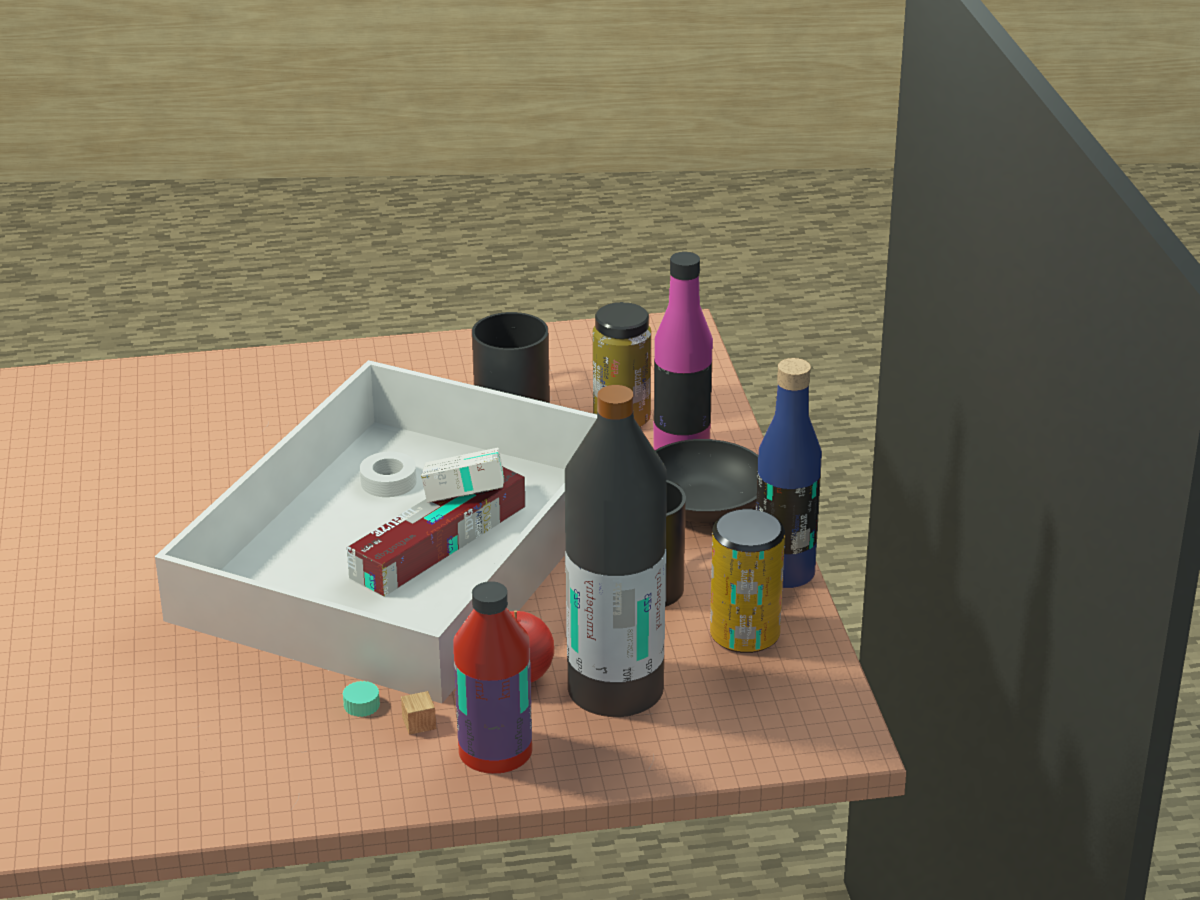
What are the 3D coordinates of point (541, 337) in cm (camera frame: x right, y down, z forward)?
(-6.3, -12.1, 244.8)

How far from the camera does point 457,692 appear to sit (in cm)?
195.6

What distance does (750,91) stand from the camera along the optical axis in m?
5.09

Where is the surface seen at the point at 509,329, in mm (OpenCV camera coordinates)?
(-98, -130, 2464)

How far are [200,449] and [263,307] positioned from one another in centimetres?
226.9

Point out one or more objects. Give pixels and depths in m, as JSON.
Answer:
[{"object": "bottle", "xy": [792, 472], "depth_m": 2.137}, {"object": "box", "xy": [430, 534], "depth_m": 2.217}]

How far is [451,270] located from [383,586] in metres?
2.66

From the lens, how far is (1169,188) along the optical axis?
5.11 m

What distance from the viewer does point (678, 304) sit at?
230.5 centimetres

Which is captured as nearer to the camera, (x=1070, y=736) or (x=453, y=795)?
(x=453, y=795)

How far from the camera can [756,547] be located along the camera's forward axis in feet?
6.75

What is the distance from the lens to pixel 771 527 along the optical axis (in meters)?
2.08

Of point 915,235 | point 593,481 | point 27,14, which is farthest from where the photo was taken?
point 27,14

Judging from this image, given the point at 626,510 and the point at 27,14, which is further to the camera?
the point at 27,14

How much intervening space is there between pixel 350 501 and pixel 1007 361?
681mm

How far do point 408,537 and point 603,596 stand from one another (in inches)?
12.08

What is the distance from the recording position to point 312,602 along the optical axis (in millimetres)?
2068

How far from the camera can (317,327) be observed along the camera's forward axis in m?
4.59
